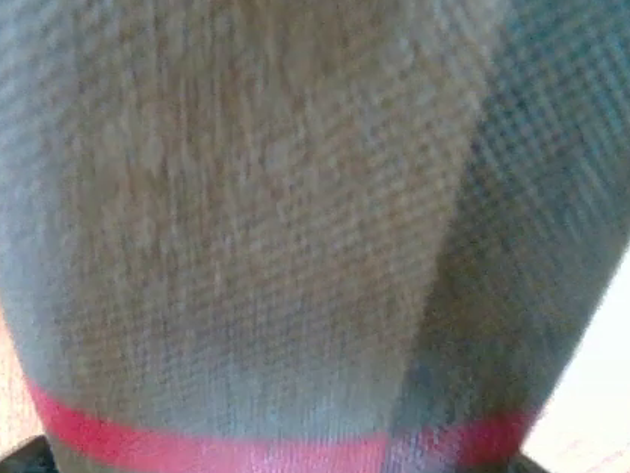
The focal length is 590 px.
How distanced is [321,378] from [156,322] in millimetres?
18

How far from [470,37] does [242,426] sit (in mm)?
45

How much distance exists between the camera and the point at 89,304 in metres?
0.059

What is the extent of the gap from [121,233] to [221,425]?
25 mm

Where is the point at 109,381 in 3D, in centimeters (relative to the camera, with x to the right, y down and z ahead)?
(-2.3, 1.6, 6.3)

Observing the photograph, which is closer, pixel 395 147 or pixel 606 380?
pixel 395 147

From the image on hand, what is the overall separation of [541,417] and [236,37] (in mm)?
95

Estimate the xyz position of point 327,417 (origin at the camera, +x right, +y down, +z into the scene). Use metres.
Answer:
(0.001, 0.020, 0.063)

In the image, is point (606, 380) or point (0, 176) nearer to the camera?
point (0, 176)

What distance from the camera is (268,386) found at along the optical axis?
0.200ft

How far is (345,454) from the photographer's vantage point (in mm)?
66

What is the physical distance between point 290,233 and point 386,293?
11mm

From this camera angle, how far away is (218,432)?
0.211 ft

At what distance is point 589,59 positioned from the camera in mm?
52

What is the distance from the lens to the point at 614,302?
0.093m

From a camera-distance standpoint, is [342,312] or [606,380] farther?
[606,380]

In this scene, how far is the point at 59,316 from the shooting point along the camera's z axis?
60 millimetres

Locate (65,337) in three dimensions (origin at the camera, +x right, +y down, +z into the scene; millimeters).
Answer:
(-27, 11, 62)

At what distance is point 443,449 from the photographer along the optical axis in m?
0.070

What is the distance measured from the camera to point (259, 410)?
0.062m
